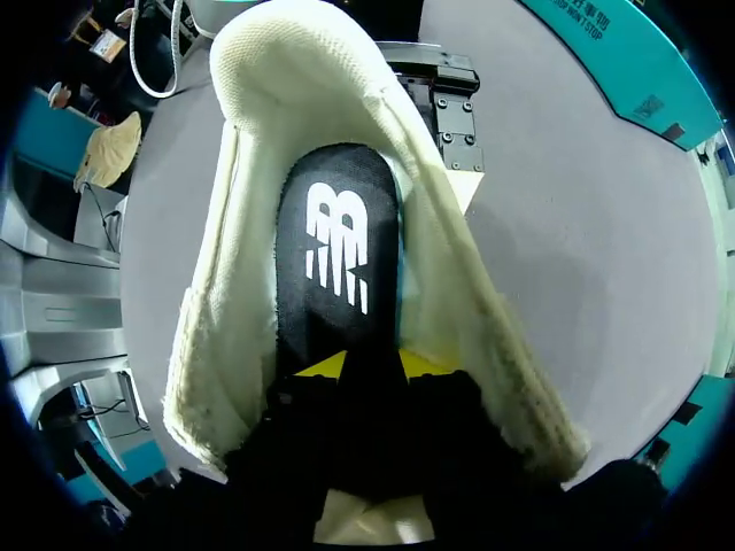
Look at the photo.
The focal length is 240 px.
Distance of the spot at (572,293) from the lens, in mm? 121 millimetres.
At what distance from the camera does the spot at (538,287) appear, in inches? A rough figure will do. 5 inches.
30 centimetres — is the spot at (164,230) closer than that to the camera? Yep.
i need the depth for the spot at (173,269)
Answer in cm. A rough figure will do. 17 centimetres.
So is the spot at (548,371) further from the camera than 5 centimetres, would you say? Yep.
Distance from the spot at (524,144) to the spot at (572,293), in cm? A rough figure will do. 11 centimetres.
